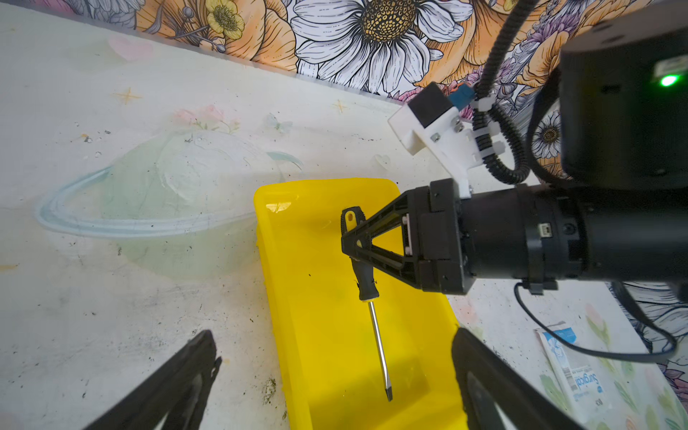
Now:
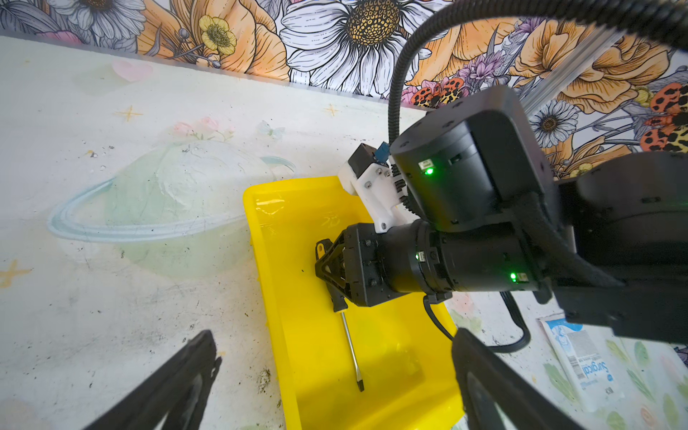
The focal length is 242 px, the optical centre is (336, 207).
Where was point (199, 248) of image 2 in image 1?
[202, 247]
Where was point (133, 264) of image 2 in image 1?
[131, 262]
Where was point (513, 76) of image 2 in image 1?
[519, 85]
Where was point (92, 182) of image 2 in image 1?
[86, 170]
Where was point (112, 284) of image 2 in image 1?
[108, 284]
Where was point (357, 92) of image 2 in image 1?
[365, 90]
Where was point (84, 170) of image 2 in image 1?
[77, 156]
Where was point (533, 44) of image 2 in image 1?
[542, 55]
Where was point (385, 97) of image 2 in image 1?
[392, 96]
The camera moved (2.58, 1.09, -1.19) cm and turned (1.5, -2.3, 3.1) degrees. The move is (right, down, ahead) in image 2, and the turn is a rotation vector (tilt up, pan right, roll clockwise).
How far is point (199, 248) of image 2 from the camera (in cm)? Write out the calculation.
Same point in image 1: (202, 247)
Lens distortion: small
Corrected for the turn = (202, 247) rotated by (-1.5, 2.3, -3.1) degrees = (216, 259)
Disparity in x = 216 - 199 = 17 px
Pixels from centre = 216 - 336 = -120 px
Depth = (focal length * move right - pixels from centre * move ahead) / disparity = (242 * 2.58 - (-120) * (-1.19)) / 17 = (624.36 - 142.8) / 17 = 481.56 / 17 = 28.3 cm
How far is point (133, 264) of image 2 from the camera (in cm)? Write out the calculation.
Same point in image 1: (131, 262)
Lens distortion: small
Corrected for the turn = (131, 262) rotated by (-1.5, 2.3, -3.1) degrees = (149, 277)
Disparity in x = 149 - 133 = 16 px
Pixels from centre = 149 - 336 = -187 px
Depth = (focal length * move right - pixels from centre * move ahead) / disparity = (242 * 2.58 - (-187) * (-1.19)) / 16 = (624.36 - 222.53) / 16 = 401.83 / 16 = 25.1 cm
